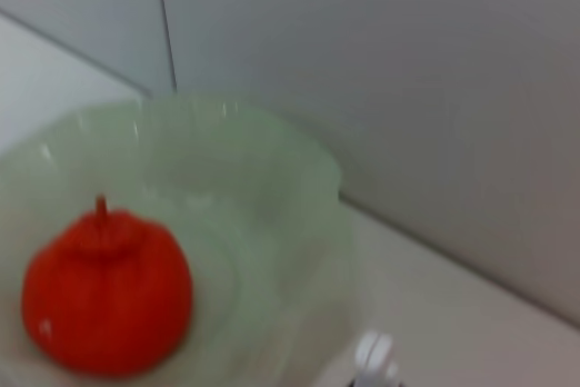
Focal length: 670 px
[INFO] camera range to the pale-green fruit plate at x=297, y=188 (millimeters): 398
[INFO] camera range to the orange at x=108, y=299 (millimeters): 328
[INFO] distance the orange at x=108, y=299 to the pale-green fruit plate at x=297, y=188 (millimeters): 129
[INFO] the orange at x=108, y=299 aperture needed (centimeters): 8.2
